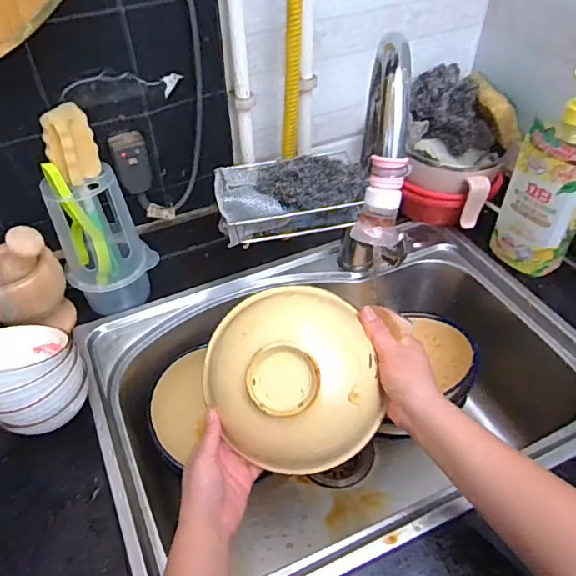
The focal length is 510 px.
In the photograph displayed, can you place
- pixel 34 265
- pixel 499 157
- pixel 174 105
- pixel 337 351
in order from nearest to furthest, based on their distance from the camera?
pixel 337 351
pixel 34 265
pixel 174 105
pixel 499 157

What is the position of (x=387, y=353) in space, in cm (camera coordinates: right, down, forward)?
(9.6, 6.4, 49.6)

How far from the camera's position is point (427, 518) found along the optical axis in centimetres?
48.3

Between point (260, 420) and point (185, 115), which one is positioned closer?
point (260, 420)

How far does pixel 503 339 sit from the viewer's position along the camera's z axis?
713 millimetres

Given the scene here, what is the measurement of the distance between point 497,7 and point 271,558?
0.827m

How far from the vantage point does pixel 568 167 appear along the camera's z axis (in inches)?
24.40

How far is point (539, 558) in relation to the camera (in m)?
0.374

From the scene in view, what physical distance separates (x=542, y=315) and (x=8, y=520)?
66.9cm

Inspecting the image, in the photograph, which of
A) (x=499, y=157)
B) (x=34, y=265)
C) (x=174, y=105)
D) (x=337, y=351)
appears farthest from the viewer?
(x=499, y=157)

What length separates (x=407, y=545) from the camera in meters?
0.463

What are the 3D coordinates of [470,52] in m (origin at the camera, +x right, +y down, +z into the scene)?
(0.277, -0.358, 0.820)

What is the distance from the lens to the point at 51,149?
0.560 m

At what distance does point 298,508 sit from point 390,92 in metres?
0.535

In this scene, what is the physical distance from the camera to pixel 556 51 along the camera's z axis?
711 millimetres

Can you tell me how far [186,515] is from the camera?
0.445 m

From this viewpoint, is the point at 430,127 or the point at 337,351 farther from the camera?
the point at 430,127

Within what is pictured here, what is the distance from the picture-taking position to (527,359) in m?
0.688

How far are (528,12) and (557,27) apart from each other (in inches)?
2.08

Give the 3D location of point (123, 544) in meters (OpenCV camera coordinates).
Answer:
(-0.157, 0.245, 0.460)

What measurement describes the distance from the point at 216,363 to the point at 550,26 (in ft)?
2.035

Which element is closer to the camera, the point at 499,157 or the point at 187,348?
the point at 187,348

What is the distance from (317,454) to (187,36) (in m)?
0.500
